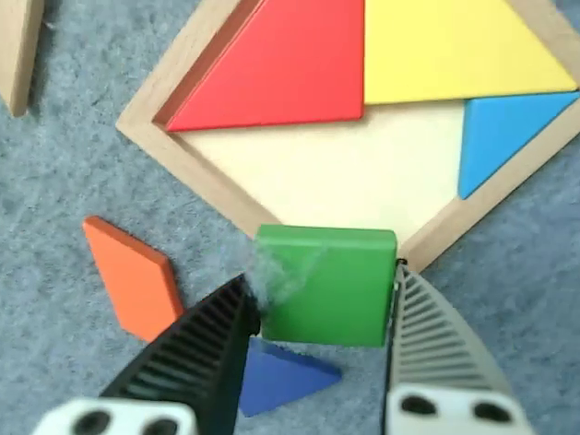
how far is it the small blue triangle at (498, 136) to the square wooden tray at (194, 178)
(Unit: metres) Answer in JSON.
Answer:
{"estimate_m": 0.106}
Guess how far the square wooden tray at (194, 178) is from the lens. (Unit: metres) Answer in JSON.
Answer:
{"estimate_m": 0.152}
The green square at (327, 295) vs the dark blue triangle at (277, 380): is the first one nearer the camera? Answer in JSON.
Answer:
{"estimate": true}
How much deeper does point (301, 426) sit in the image than the yellow triangle at (452, 49), in metres? Answer in JSON.
Answer:
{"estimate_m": 0.065}
Say the depth of the red triangle at (286, 67). (Unit: metres) Answer in JSON.
Answer:
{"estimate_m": 0.135}
